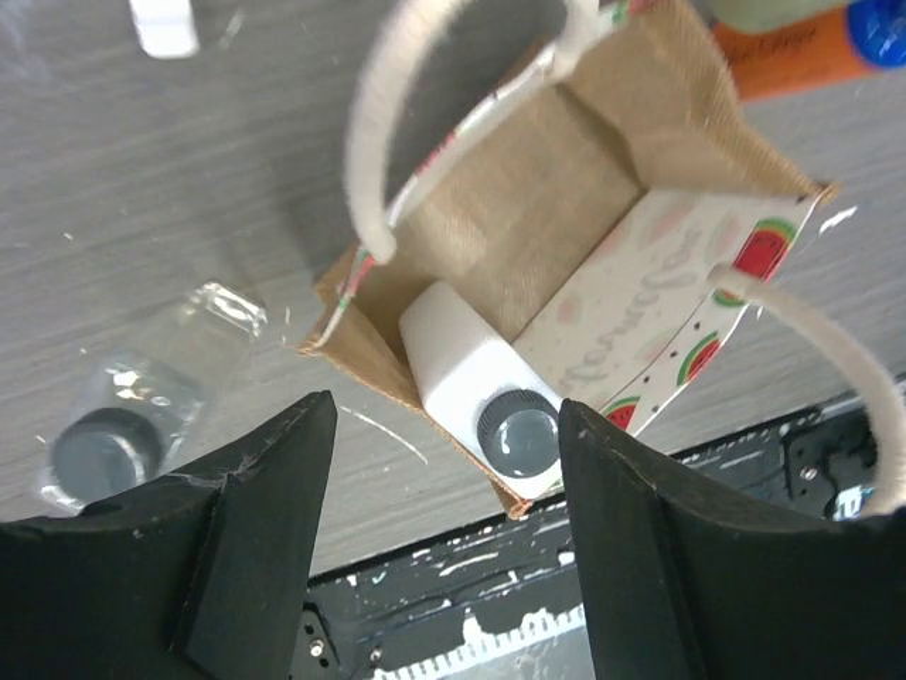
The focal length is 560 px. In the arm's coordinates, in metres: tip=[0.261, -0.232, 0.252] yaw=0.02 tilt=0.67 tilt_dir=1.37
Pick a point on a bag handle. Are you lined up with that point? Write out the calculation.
Bag handle: at (416, 24)
Spot straight below the gripper: (388, 289)
Error right in the image ≈ -0.008 m (as if seen from straight overhead; perspective puts the point's pixel right of the landing spot)
Error up in the image ≈ 0.091 m
Image right, in the arm's axes = (cos(yaw), sin(yaw)) = (cos(0.02), sin(0.02)) = (1.000, 0.020)
Image up, in the arm's axes = (-sin(yaw), cos(yaw)) = (-0.020, 1.000)
Move = error right × image right + error up × image up = -0.008 × (1.000, 0.020) + 0.091 × (-0.020, 1.000) = (-0.010, 0.091) m
Goal = tip + move = (0.261, -0.232) + (-0.010, 0.091) = (0.251, -0.141) m
Distance to move = √((-0.010)² + 0.091²) = 0.092 m
Lined up (within 0.02 m)? 0.092 ≥ 0.02, so no
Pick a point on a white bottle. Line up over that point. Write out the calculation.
White bottle: at (479, 390)
Spot straight below the gripper: (388, 289)
Error right in the image ≈ 0.029 m
Error up in the image ≈ -0.023 m
Image right, in the arm's axes = (cos(yaw), sin(yaw)) = (cos(0.02), sin(0.02)) = (1.000, 0.020)
Image up, in the arm's axes = (-sin(yaw), cos(yaw)) = (-0.020, 1.000)
Move = error right × image right + error up × image up = 0.029 × (1.000, 0.020) + (-0.023) × (-0.020, 1.000) = (0.029, -0.022) m
Goal = tip + move = (0.261, -0.232) + (0.029, -0.022) = (0.290, -0.254) m
Distance to move = √(0.029² + (-0.022)²) = 0.036 m
Lined up before the move (within 0.02 m)? 0.036 ≥ 0.02, so no
